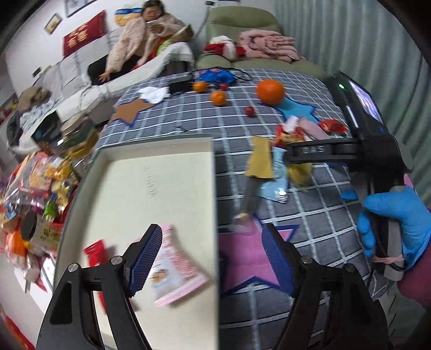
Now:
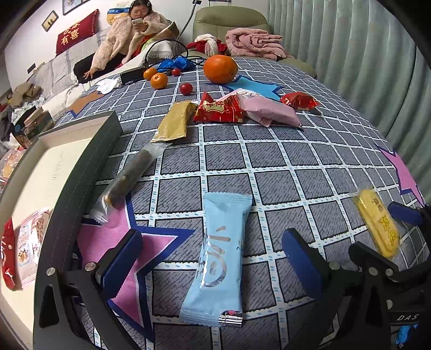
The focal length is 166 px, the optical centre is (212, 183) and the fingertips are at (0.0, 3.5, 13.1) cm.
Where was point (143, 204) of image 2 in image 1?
[265, 212]
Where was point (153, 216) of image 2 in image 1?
[274, 219]
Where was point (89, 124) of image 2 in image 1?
[178, 142]
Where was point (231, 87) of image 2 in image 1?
[280, 109]
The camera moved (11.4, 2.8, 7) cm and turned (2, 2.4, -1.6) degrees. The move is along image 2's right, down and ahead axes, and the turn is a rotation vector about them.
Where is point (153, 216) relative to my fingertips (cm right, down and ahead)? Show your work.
Same point in image 1: (274, 219)
Lens distortion: too large to triangulate
Depth ≈ 12.1 cm
Right of the camera ≈ -4.5 cm
Down from the camera ≈ 2.5 cm
From the fingertips = (right, down, depth) − fingertips = (-4.5, 2.5, 12.1) − (0.0, 3.5, 13.1) = (-4.5, -1.0, -1.0) cm
If I closed now, would that point be between the fingertips? maybe
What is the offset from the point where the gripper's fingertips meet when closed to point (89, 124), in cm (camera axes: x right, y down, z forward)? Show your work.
Same point in image 1: (178, 142)
Lens distortion: too large to triangulate
Depth ≈ 17.8 cm
Right of the camera ≈ -17.5 cm
Down from the camera ≈ -8.4 cm
From the fingertips = (right, down, depth) − fingertips = (-17.5, -8.4, 17.8) − (0.0, 3.5, 13.1) = (-17.5, -11.9, 4.7) cm
If I closed now, would that point be between the fingertips? no
